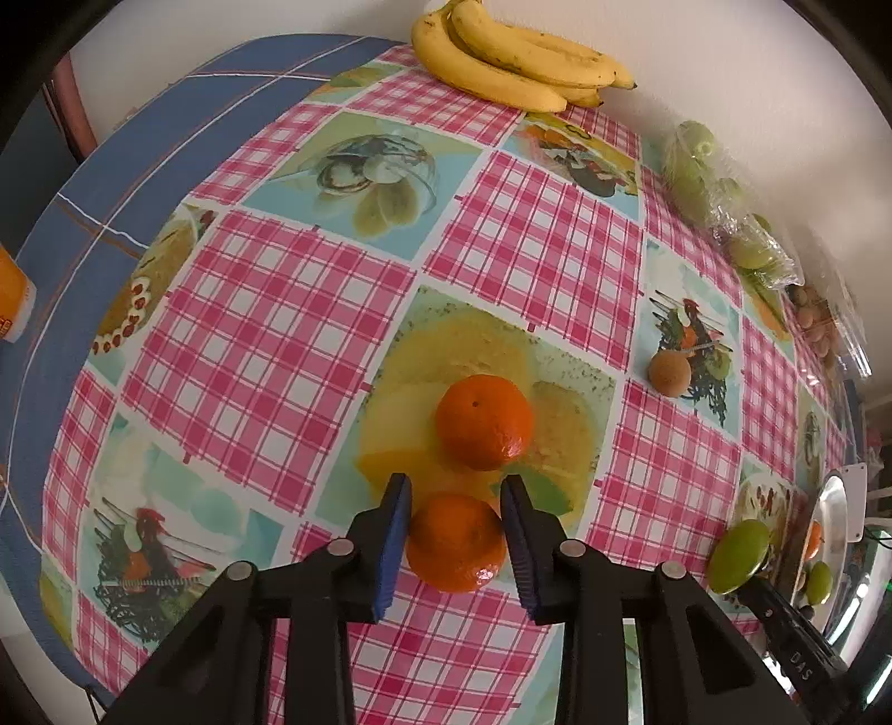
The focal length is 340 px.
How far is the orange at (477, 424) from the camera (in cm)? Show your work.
True span ≈ 3.5 cm
Edges: (443, 445), (525, 397)
Span in pixels = √((525 - 443)² + (445 - 397)²) = 95 px
Distance from the camera = focal length × true span / span in pixels = 340 × 3.5 / 95 = 12.5 cm
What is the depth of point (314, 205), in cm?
15.8
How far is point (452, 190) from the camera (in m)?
0.178
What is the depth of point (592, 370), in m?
0.166
